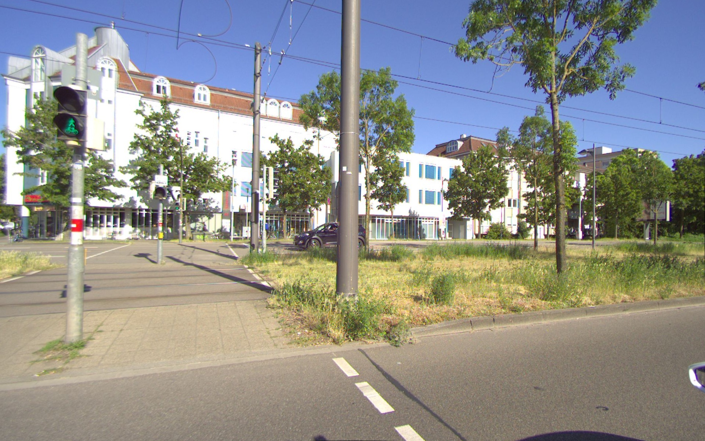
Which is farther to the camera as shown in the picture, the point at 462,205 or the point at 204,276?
the point at 462,205

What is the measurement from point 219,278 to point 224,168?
3433 centimetres

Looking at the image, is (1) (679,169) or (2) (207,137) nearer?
(2) (207,137)

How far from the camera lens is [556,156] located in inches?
302

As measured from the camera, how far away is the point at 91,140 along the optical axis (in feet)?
14.7

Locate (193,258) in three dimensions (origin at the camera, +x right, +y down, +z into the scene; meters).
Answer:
(-6.46, 1.37, 14.43)

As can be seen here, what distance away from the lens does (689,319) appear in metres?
5.96

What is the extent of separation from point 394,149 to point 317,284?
10.3 meters

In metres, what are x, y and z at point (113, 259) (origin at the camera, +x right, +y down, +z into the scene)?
(-9.21, 1.32, 13.77)

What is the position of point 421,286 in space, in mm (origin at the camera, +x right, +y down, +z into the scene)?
(1421, 1302, 7704)

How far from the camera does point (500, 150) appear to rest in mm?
19740

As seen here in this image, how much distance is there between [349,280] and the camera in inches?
208

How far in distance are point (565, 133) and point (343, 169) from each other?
531 cm

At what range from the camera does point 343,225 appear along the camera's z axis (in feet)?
17.5

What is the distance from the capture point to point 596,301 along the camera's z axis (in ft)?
21.1

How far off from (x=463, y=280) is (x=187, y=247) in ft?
52.7

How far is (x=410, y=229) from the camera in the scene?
157ft

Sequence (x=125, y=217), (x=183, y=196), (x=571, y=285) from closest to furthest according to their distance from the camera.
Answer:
1. (x=571, y=285)
2. (x=183, y=196)
3. (x=125, y=217)

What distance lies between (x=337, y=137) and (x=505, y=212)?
58.9 m

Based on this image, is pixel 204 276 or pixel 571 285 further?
pixel 204 276

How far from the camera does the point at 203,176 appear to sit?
31436 mm

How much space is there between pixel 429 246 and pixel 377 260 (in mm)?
3474

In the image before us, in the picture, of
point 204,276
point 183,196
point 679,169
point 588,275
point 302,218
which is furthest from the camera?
point 679,169
